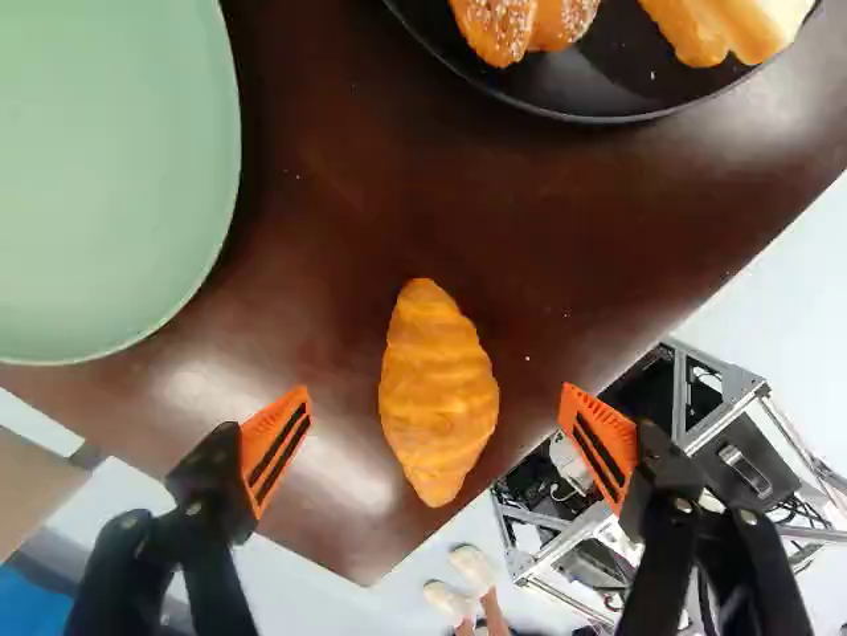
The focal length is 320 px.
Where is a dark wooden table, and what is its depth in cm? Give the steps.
Pixel: (331, 239)
Edge pixels: (242, 76), (652, 341)
Apparent size = √((652 − 242)² + (341 − 76)²) = 488 px
Actual size ≈ 27.1 cm
Distance from the camera = focal length × actual size / apparent size = 320 × 27.1 / 488 = 17.8 cm
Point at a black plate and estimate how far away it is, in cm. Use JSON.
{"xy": [602, 100], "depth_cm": 15.2}
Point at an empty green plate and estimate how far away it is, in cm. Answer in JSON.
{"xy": [113, 172], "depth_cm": 14.7}
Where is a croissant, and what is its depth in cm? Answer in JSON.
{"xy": [438, 392], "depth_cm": 15.9}
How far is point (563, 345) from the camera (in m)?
0.202
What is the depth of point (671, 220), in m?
0.180
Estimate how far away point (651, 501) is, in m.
0.110
